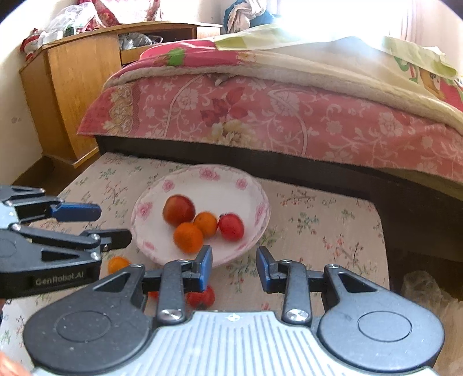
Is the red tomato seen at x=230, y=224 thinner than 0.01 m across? No
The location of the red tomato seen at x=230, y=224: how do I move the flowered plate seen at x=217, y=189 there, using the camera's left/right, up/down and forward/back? 0.020 m right; 0.043 m down; 0.075 m back
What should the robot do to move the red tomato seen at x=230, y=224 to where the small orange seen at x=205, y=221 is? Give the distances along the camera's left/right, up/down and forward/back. 0.030 m left; 0.003 m up; 0.003 m forward
